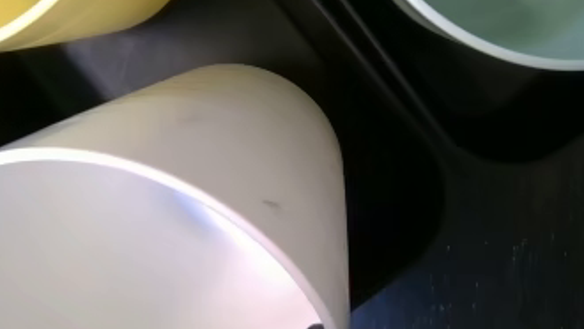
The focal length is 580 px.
1. Give me the range from the camera to the spot at pixel (184, 326). (Unit: cm) A rough figure will do.
approx. 13 cm
2. Give me the range from the camera to the spot at pixel (455, 303). (Unit: cm) A rough figure will do.
approx. 18 cm
3. Give me the range from the camera to the spot at pixel (475, 9). (Unit: cm) A rough figure will do.
approx. 16 cm
